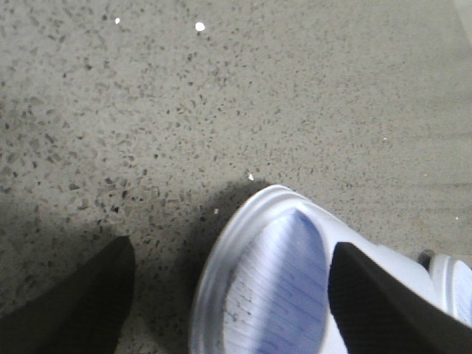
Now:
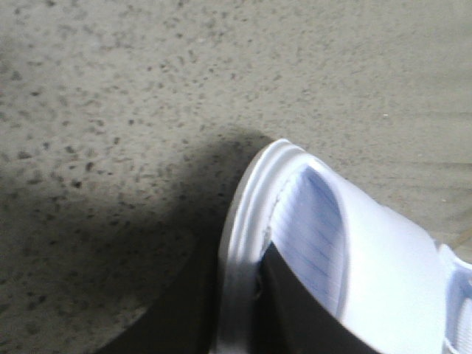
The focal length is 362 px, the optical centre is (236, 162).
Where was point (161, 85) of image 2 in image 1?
[178, 125]
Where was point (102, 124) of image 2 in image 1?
[133, 159]
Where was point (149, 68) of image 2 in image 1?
[168, 112]
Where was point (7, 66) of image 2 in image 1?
[58, 117]
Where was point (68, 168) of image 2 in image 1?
[108, 196]
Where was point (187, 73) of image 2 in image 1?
[199, 113]
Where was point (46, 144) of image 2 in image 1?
[90, 177]
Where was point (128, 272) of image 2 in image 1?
[160, 285]
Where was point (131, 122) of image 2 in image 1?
[156, 156]
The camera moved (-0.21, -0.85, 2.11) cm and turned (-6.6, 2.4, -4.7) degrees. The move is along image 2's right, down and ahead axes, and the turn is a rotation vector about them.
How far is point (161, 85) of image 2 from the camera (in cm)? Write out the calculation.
Match in image 1: (178, 125)
Lens distortion: small
Corrected for the turn = (178, 125) rotated by (6.6, -2.4, 4.7) degrees = (166, 76)
Shift in y = 76 - 85 = -9 px, too small to triangulate
Depth by eye ≈ 13.0 cm
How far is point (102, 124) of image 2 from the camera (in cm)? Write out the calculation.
Match in image 1: (133, 159)
Lens distortion: small
Corrected for the turn = (133, 159) rotated by (6.6, -2.4, 4.7) degrees = (118, 108)
Shift in x = 118 - 102 = 16 px
Pixels from centre = 118 - 236 = -118 px
Depth = (focal length × move right - pixels from centre × move ahead) / shift = (362 × (-0.21) - (-118) × 2.11) / 16 = (-76.02 - (-248.98)) / 16 = 172.96 / 16 = 10.8 cm
